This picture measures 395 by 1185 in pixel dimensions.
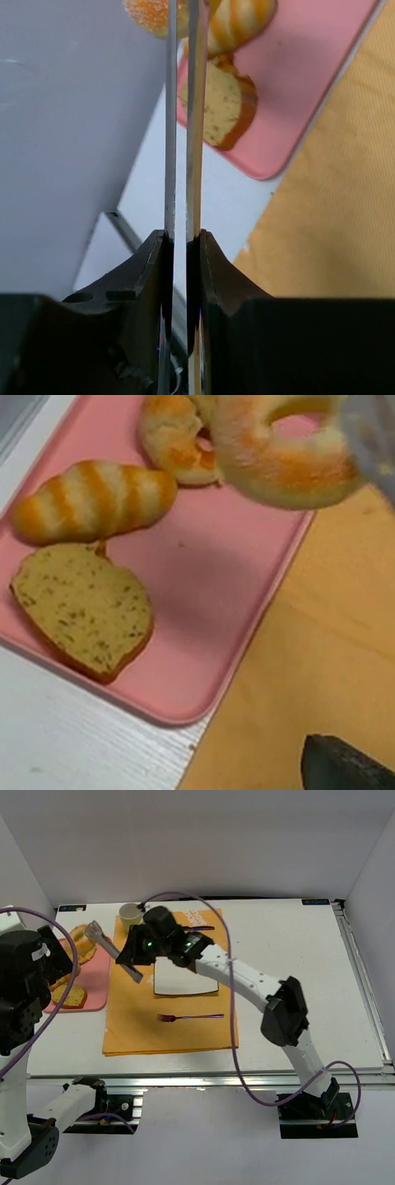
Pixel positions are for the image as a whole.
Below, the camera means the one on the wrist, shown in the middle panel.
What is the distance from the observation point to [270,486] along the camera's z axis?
1.276ft

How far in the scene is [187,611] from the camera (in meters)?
0.57

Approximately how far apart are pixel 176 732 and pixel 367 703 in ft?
0.49

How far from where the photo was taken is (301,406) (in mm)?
406

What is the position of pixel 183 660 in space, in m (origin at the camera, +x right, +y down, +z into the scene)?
(-0.011, 0.053, 0.555)

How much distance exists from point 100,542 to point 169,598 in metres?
0.07

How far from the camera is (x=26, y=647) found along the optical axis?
0.53 m

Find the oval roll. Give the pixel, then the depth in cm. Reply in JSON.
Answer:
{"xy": [95, 501], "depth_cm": 55.5}

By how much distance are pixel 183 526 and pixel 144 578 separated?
57 millimetres

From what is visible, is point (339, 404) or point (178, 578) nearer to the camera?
point (339, 404)

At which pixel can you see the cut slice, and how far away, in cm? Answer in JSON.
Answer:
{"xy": [82, 606], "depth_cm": 53.5}

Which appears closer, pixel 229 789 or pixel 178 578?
pixel 229 789

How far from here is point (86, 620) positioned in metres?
0.53

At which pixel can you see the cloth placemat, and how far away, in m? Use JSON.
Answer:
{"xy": [308, 718], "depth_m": 0.551}

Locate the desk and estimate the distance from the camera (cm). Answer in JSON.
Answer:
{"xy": [19, 772], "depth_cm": 50.9}

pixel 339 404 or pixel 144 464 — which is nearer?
pixel 339 404

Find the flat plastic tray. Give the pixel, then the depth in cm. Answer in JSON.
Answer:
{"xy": [227, 591], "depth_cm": 58.1}

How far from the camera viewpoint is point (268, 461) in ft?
1.26

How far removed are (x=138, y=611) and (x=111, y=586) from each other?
0.095ft

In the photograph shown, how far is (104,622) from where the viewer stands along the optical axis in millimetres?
533

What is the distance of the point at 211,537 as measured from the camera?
59.6 cm

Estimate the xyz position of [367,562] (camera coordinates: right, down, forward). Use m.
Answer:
(0.138, -0.023, 0.606)

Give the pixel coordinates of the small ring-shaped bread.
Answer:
(254, 450)
